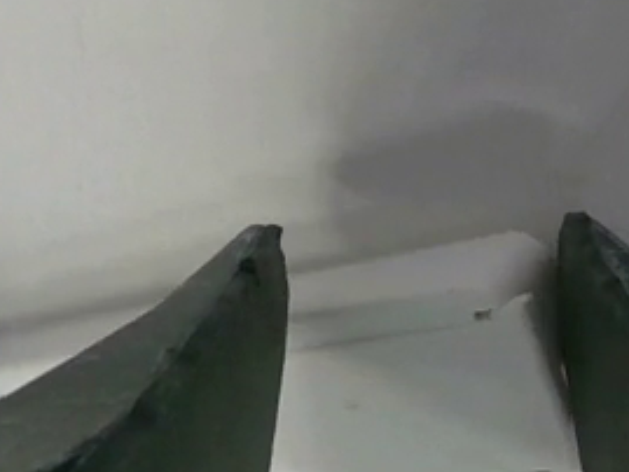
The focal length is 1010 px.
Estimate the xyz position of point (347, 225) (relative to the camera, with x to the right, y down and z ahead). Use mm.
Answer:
(5, -2, 156)

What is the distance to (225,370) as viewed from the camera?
0.10m

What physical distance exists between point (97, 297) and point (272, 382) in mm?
70

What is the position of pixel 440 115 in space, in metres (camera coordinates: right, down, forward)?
(0.018, -0.017, 0.139)

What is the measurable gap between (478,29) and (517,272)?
0.114 ft

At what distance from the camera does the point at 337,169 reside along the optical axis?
0.501 ft

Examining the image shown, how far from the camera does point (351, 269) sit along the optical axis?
159 mm

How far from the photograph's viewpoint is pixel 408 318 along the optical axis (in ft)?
0.49

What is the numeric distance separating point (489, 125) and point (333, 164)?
0.089ft

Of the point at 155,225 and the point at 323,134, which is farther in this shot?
the point at 155,225

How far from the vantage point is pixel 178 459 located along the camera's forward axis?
0.09m

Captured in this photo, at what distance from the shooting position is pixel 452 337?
5.85 inches

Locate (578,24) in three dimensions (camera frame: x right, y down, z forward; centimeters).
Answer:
(3.4, -2.7, 12.4)

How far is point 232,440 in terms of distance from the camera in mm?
108

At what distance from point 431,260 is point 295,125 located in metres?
0.03

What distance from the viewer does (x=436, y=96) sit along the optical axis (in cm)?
13.9

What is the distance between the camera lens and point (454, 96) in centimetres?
13.7

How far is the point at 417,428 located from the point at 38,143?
0.270 ft

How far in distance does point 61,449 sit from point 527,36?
82mm
